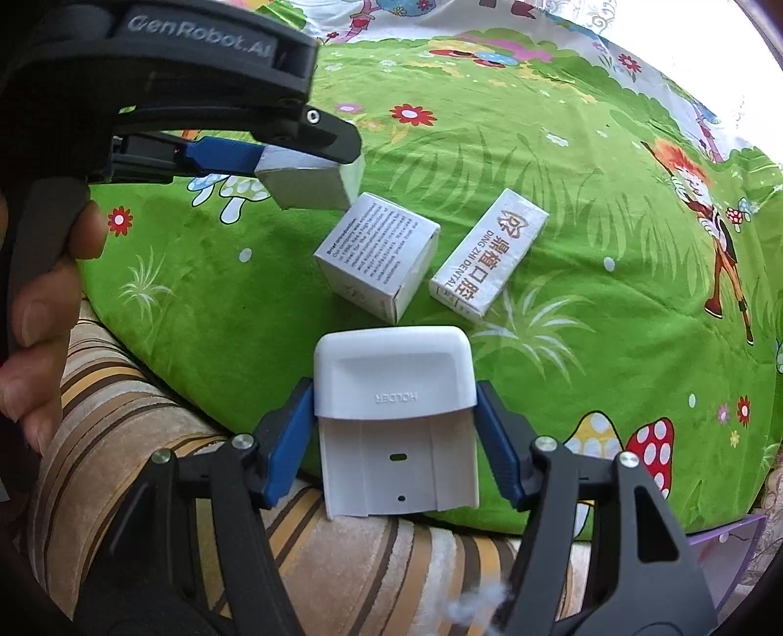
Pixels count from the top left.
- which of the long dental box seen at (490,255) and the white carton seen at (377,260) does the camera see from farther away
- That's the long dental box.
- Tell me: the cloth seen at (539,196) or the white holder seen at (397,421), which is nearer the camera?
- The white holder is closer to the camera.
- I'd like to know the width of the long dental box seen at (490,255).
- Around 1.2 inches across.
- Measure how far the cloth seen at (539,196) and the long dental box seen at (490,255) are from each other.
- 3.0 inches or so.
